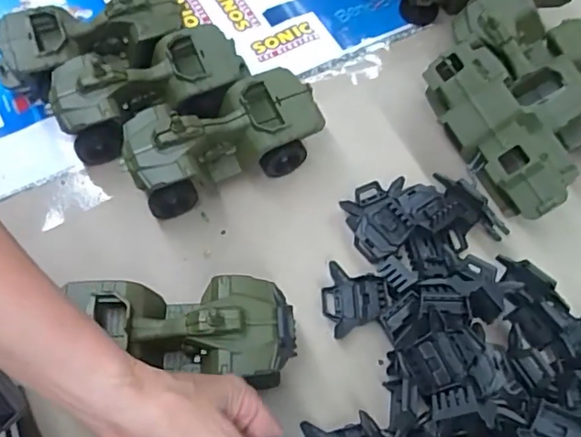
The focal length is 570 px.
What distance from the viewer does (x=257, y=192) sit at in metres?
0.557

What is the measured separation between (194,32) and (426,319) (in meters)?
0.343

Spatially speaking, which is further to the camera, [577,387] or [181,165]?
[181,165]

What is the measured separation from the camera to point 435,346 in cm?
44.5

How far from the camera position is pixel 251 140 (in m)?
0.512

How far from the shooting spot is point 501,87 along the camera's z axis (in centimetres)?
52.9

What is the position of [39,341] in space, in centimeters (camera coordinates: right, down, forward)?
(-13.2, 6.5, 29.9)

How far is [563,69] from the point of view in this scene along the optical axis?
1.787ft

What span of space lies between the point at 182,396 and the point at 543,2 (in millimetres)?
576

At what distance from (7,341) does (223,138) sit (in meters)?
0.275

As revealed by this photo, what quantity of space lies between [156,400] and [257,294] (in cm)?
14.4

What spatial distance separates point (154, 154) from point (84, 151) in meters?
0.089

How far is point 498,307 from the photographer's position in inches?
17.55

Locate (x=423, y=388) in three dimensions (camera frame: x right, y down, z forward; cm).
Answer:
(10.4, 13.3, 44.2)

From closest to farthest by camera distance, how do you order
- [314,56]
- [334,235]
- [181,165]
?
[181,165], [334,235], [314,56]

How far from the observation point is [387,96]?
0.625 metres

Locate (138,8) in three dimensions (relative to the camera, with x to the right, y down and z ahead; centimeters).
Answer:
(-14.8, -20.5, 55.4)

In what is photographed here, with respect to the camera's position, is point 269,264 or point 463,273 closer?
point 463,273

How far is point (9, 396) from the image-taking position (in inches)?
12.04

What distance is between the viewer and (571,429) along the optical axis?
41.8cm

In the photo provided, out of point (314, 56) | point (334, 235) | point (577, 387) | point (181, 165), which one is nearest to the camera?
point (577, 387)

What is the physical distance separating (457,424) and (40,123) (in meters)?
0.483

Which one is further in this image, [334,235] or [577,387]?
[334,235]
